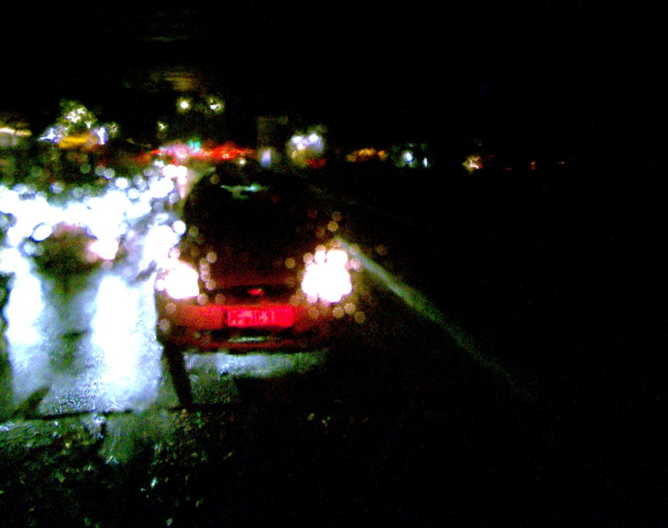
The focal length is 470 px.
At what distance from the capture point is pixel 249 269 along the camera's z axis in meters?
3.78

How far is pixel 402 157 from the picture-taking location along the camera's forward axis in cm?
6417

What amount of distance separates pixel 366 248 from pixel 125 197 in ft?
15.8

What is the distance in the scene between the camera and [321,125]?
60.4 metres

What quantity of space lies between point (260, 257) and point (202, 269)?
530 millimetres

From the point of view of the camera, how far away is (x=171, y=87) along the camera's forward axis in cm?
1941

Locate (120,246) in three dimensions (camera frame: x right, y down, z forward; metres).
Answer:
(-3.92, -0.27, 8.26)

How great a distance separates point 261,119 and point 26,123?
68.9ft

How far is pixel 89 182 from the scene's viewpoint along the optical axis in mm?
7668

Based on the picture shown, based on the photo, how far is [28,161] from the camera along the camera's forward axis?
22.6 m

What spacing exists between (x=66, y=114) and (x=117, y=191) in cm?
6096

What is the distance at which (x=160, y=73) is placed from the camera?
15900 mm

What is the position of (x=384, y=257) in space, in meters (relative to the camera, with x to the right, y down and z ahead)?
(0.74, -0.12, 7.53)

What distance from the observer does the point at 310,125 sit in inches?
2371

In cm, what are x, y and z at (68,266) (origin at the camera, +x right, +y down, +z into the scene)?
(-454, 11, 761)

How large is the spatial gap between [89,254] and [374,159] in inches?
2313

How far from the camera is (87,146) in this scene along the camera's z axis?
56.0ft
